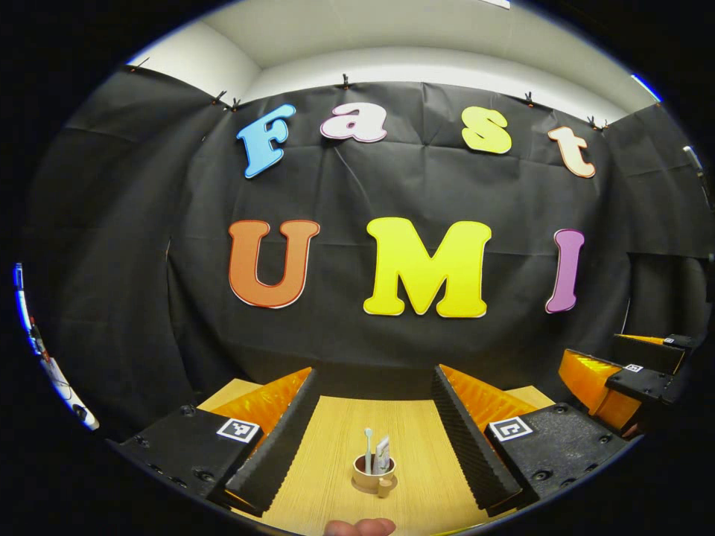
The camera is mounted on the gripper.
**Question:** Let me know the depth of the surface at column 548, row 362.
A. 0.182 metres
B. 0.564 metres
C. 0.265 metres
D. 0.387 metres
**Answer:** B

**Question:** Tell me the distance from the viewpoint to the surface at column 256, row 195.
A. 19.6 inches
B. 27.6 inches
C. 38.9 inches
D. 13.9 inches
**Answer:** B

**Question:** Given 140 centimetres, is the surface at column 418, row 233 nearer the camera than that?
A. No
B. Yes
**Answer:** B

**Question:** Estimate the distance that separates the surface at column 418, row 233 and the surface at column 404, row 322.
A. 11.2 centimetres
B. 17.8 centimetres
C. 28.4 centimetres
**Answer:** C

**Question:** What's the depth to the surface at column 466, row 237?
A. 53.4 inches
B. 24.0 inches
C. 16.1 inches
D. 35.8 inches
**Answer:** B

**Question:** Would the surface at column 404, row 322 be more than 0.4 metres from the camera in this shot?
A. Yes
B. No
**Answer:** A

